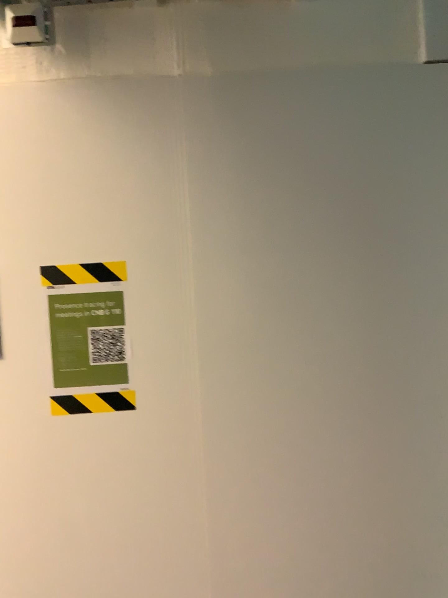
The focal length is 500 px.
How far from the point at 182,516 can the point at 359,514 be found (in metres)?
0.44

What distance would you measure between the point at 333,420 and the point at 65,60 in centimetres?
111

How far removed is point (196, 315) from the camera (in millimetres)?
1226

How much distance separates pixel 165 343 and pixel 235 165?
467 millimetres

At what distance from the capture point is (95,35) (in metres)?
1.22

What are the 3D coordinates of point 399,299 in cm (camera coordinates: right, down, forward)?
(43, 2, 121)

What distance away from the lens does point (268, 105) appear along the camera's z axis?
1201mm

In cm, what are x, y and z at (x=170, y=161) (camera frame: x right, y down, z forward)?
(-13, -32, 121)

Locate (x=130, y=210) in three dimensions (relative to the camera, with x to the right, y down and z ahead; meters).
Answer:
(-0.23, -0.20, 1.22)

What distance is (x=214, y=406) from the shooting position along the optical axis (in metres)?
1.23

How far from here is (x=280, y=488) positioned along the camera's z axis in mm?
1233

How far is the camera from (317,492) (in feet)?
4.05

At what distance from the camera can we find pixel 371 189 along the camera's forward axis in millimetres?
1204

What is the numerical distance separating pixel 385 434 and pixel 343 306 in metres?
0.33

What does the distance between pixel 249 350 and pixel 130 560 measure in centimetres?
61

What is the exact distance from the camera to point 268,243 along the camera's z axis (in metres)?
1.22

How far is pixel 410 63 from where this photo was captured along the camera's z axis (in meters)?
1.21

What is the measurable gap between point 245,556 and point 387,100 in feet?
3.84
